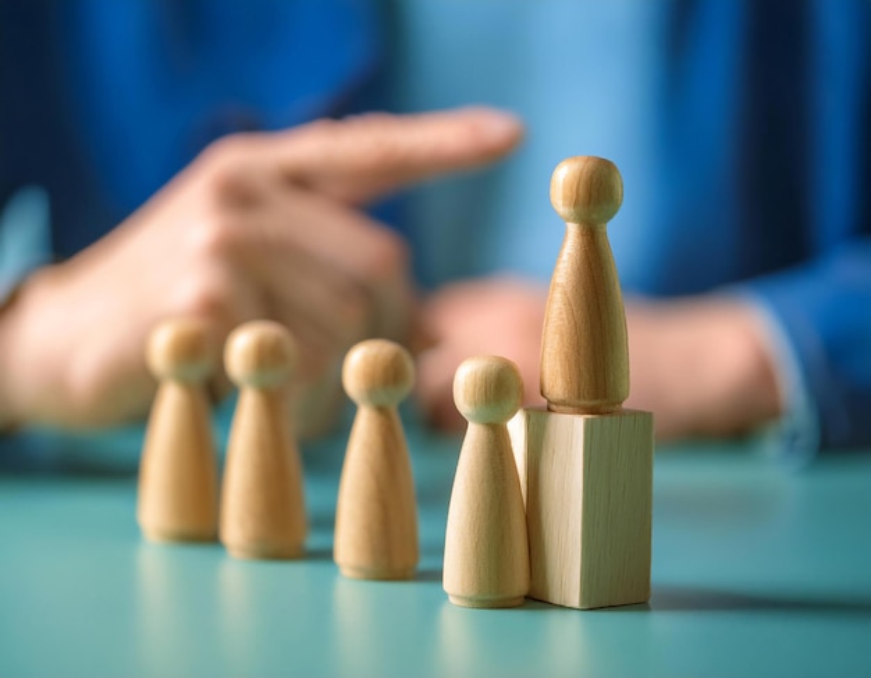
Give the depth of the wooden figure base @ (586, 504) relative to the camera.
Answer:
About 0.42 meters.
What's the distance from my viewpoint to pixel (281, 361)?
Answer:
About 0.49 meters.
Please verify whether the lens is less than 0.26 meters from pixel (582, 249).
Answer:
No.
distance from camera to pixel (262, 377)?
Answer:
About 0.49 meters.
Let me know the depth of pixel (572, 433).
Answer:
About 0.43 meters.
